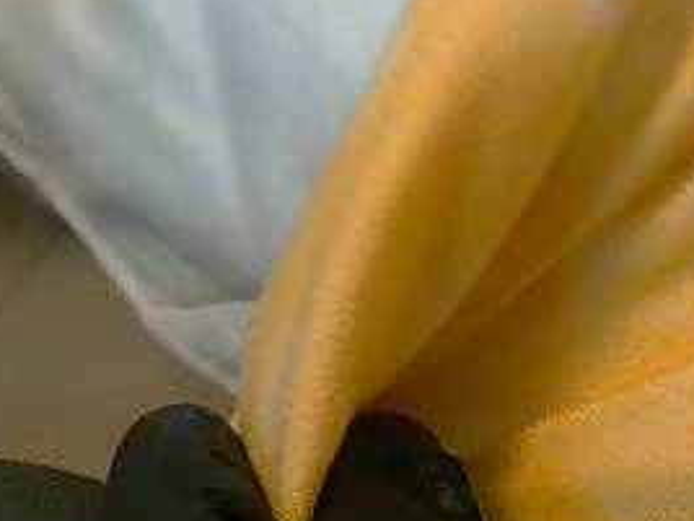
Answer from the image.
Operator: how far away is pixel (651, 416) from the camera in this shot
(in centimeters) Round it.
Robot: Looks like 10cm.
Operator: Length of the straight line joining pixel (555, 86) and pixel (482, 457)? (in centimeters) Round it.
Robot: Estimated: 4cm.
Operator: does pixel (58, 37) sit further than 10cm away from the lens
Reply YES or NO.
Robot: YES.
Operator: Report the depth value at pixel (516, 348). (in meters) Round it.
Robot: Around 0.10m.
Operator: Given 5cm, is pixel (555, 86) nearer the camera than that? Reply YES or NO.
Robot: NO.
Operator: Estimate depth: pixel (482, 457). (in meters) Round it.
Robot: Maybe 0.10m.
